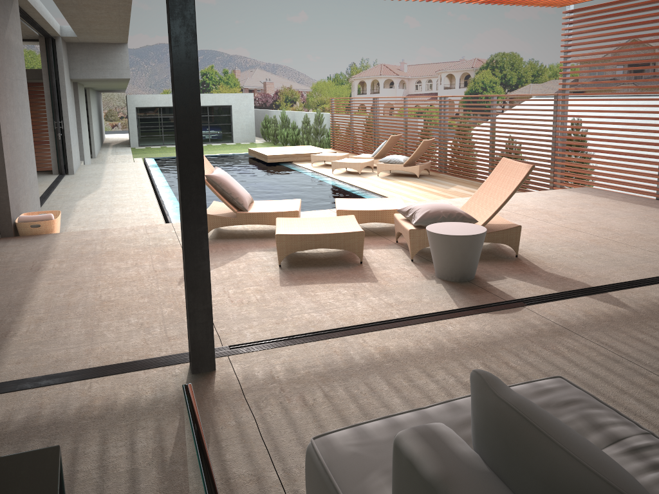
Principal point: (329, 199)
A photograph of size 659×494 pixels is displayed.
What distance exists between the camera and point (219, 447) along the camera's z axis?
2.35 m

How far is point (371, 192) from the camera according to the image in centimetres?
1052

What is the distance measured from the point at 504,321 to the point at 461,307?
1.21 ft

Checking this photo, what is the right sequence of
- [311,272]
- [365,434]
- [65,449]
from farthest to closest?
1. [311,272]
2. [65,449]
3. [365,434]

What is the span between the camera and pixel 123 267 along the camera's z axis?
5008 millimetres

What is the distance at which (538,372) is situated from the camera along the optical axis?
9.65 ft

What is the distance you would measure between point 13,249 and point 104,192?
5542 millimetres

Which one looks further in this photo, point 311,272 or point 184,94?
point 311,272

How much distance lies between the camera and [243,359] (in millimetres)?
3140

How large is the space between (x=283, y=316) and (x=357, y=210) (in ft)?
7.46

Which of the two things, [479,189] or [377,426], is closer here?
[377,426]

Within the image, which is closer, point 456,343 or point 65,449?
point 65,449

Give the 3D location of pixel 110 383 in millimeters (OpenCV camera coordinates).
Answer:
(-1118, 941, 2901)

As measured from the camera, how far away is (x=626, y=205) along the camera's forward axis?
7340mm

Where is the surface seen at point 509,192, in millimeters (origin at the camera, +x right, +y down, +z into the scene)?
(1597, -65, 5050)

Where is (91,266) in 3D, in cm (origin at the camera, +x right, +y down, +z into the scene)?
(-212, 60, 505)

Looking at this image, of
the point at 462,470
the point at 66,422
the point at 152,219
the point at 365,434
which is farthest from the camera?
the point at 152,219

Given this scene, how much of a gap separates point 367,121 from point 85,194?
27.6 feet

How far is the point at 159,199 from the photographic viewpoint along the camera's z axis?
10.2m

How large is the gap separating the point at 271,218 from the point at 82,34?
31.5 ft

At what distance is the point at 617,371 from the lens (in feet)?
9.62

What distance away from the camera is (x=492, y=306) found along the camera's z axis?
3.88m

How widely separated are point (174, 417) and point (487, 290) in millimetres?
2533
